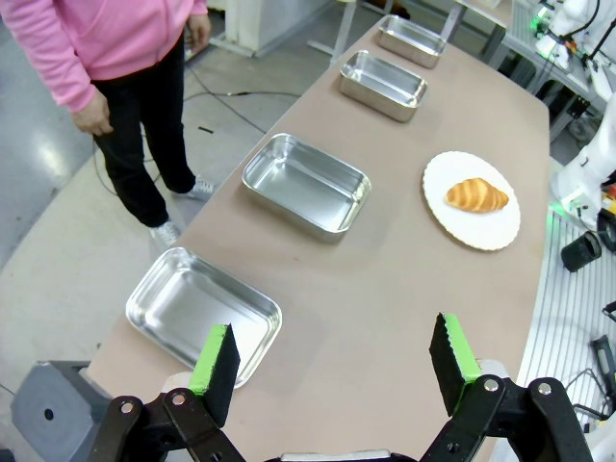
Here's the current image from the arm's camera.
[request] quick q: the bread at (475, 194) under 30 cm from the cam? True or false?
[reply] False.
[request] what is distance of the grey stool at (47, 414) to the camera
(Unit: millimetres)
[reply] 691 mm.
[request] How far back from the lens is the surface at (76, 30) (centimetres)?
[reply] 49.9 cm.
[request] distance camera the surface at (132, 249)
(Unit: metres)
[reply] 1.452 m.
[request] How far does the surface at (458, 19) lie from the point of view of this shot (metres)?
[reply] 1.553 m.
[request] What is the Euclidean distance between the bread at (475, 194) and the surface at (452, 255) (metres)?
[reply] 0.125 m.
